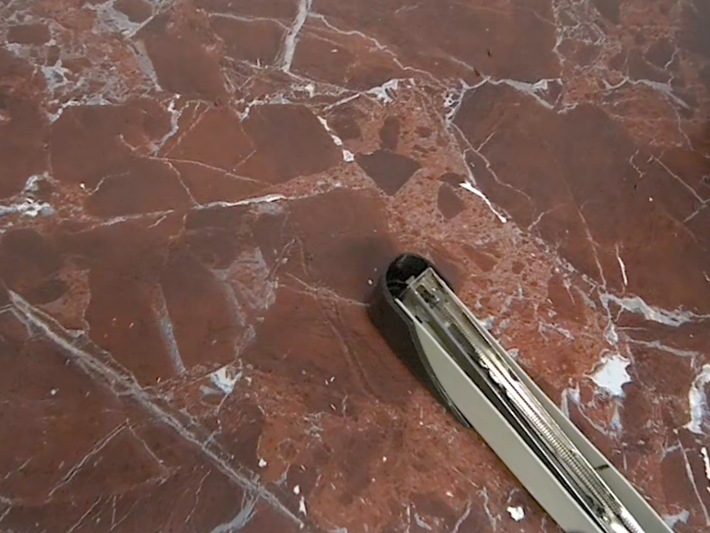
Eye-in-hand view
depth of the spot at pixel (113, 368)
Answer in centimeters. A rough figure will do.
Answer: 23 cm
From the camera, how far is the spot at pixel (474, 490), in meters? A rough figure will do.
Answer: 0.26 m
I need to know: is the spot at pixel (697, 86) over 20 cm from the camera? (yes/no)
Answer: yes
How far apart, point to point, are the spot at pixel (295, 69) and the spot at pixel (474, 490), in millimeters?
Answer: 201 mm
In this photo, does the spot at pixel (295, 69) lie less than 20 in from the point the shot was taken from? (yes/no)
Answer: yes
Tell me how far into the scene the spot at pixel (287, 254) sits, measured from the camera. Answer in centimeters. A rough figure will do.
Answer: 28 cm
